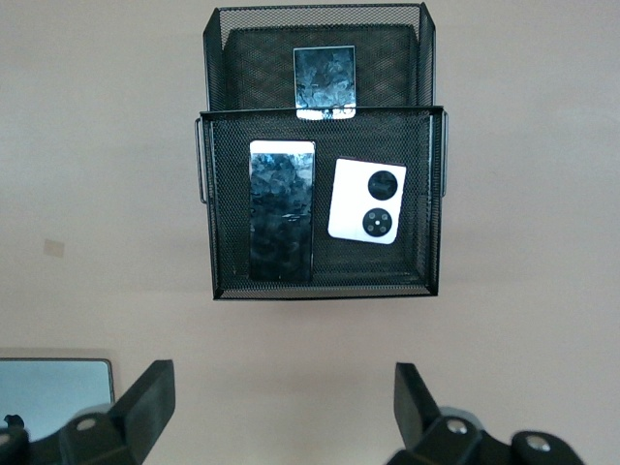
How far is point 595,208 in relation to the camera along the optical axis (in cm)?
54.2

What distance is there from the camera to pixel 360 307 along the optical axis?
1.861 feet

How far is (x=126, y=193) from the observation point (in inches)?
21.42

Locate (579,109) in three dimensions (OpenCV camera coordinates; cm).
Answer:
(37.5, -17.4, 52.0)

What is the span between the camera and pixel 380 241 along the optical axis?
411mm

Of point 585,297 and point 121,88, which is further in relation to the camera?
point 585,297

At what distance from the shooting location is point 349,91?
17.67 inches

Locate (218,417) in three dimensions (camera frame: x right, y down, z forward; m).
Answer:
(-0.151, 0.293, 0.597)

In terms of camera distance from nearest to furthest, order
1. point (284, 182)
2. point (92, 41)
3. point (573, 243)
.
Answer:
point (284, 182)
point (92, 41)
point (573, 243)

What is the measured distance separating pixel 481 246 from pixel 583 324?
204 mm

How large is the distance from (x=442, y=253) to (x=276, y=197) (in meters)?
0.278

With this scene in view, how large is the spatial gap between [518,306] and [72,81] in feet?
2.387

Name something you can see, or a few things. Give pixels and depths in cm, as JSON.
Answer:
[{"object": "black flip", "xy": [324, 83], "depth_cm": 44.7}, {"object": "long phone", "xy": [282, 211], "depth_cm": 41.9}, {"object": "lilac flip", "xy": [366, 201], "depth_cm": 40.2}]

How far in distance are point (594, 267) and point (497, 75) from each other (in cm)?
32.0

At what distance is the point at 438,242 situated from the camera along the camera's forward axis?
0.404 meters

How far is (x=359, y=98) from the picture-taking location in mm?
521

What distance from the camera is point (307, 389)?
1.930 ft

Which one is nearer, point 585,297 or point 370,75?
point 370,75
